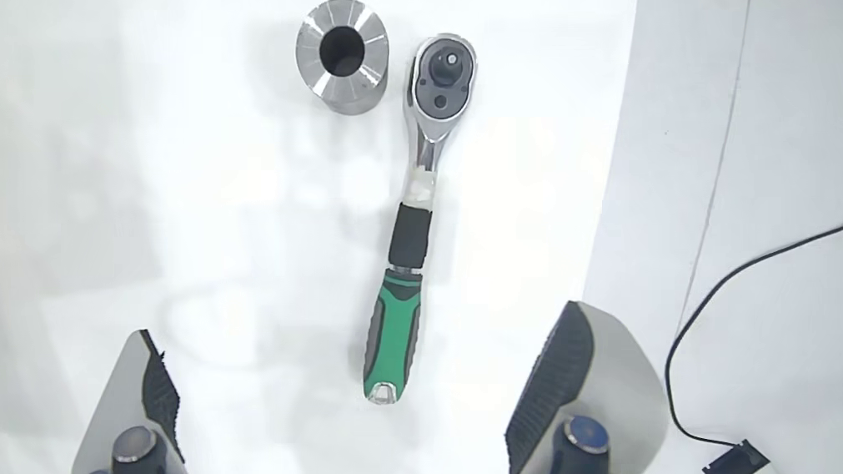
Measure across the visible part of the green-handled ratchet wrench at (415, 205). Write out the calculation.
Physical size ≈ 20.3 cm
Edges: (376, 402), (450, 34)
Apparent size = √((450 - 376)² + (402 - 34)²) = 375 px
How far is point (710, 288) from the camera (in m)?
0.81
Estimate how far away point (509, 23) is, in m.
0.20
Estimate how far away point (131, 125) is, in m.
0.22
